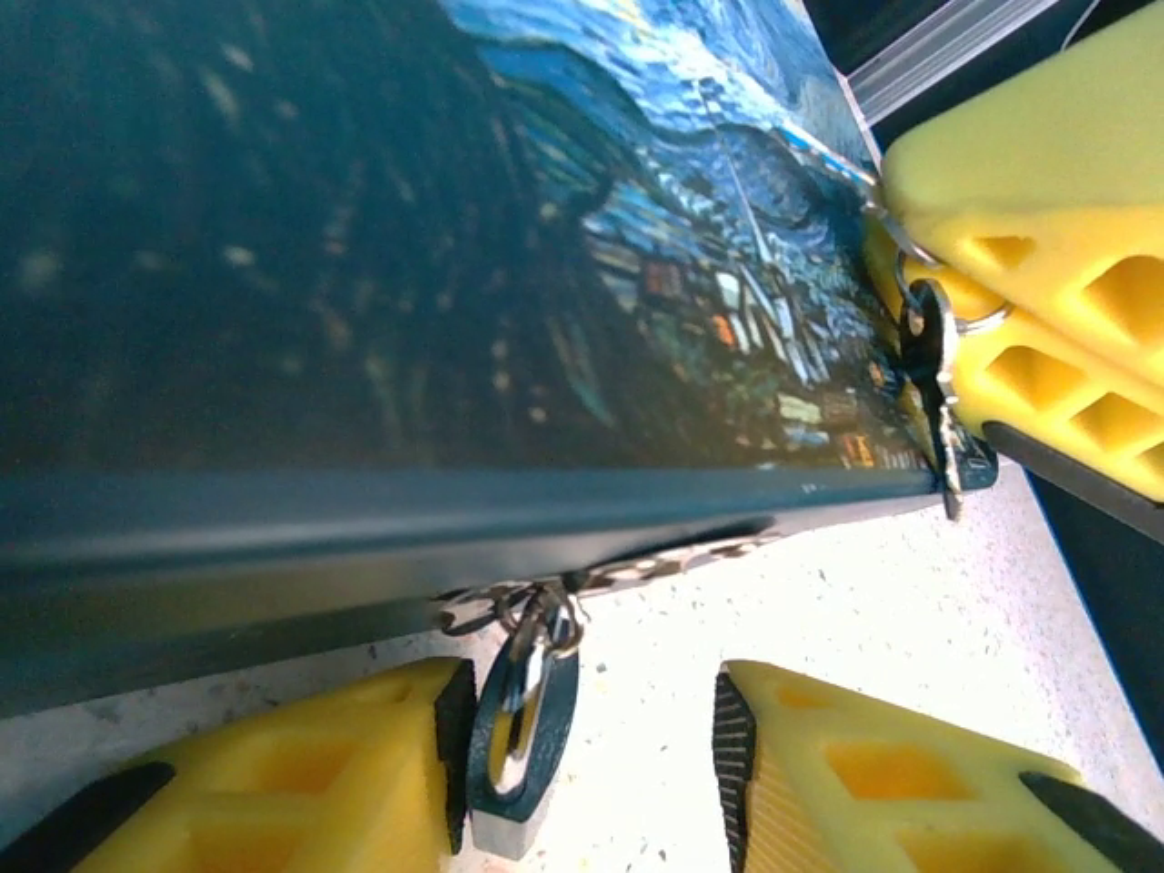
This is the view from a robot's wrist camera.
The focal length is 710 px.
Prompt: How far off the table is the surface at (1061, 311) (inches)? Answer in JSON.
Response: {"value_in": 3.6}

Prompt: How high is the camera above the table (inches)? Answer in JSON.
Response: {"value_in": 3.9}

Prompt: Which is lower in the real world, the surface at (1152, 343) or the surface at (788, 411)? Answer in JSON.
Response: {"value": "surface at (788, 411)"}

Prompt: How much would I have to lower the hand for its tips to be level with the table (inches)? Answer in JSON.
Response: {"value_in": 1.2}

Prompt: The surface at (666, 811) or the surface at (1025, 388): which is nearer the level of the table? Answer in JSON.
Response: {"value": "surface at (666, 811)"}

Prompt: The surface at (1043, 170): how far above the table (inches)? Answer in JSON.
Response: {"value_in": 3.8}

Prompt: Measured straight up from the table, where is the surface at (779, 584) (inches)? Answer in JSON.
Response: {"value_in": 0.0}

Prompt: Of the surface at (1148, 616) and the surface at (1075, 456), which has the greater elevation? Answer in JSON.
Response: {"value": "surface at (1075, 456)"}

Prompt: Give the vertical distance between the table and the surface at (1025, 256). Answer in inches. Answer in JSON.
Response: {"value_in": 3.6}

